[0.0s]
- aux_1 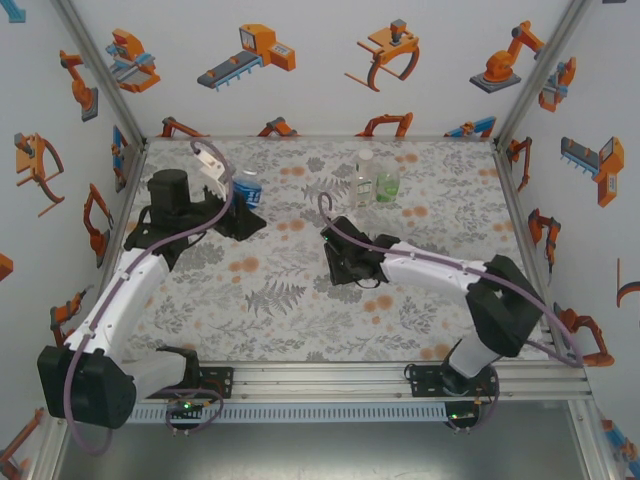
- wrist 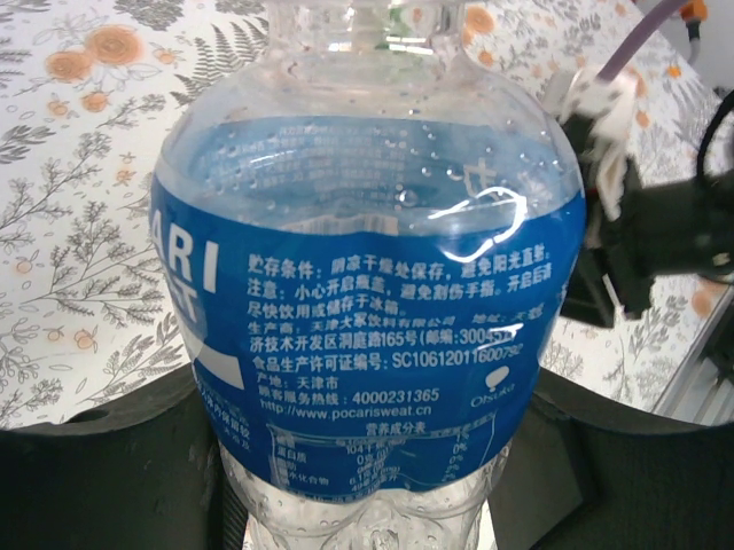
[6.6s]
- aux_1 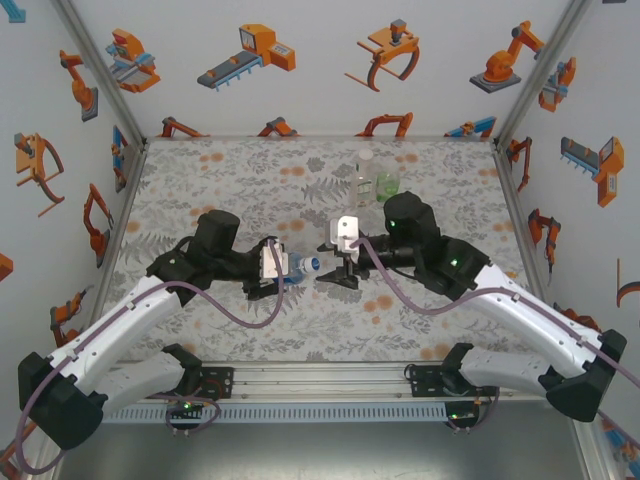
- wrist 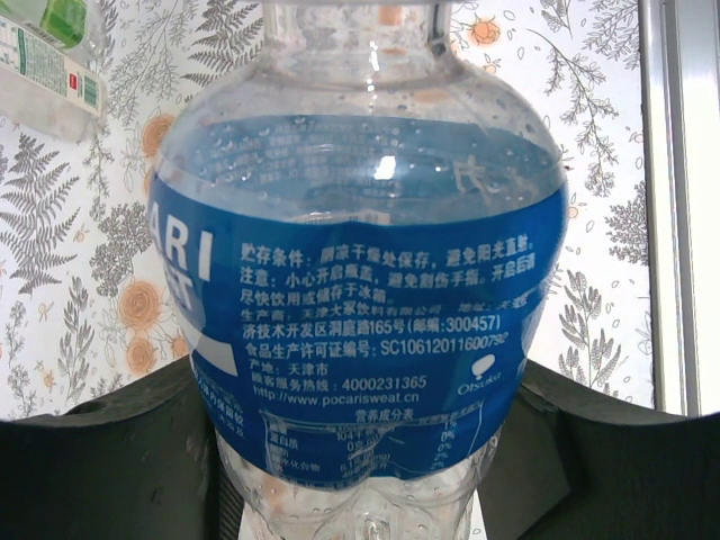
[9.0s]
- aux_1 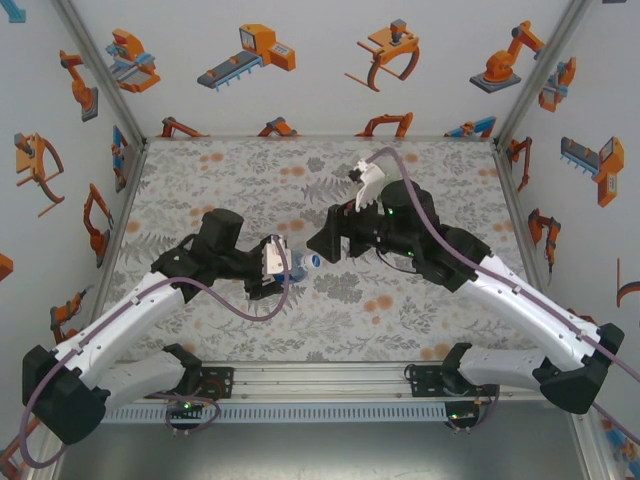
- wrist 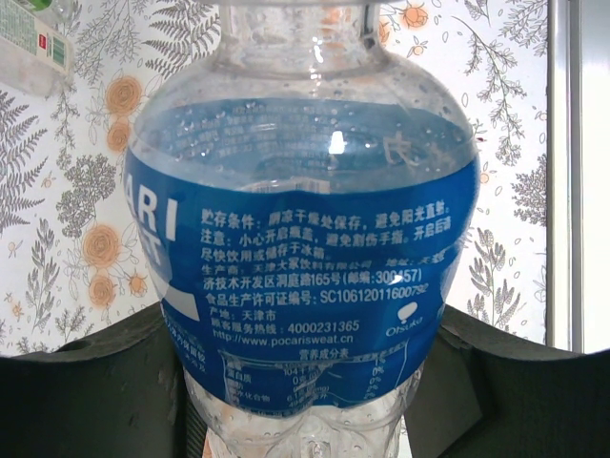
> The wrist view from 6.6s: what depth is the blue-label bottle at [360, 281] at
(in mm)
50 mm, roughly.
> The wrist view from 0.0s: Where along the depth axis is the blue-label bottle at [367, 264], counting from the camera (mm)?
Estimated at 52 mm.
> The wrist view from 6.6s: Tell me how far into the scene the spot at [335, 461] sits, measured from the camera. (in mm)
Somewhere near 63 mm.
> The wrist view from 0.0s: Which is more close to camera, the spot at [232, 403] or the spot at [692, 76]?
The spot at [232, 403] sits closer.
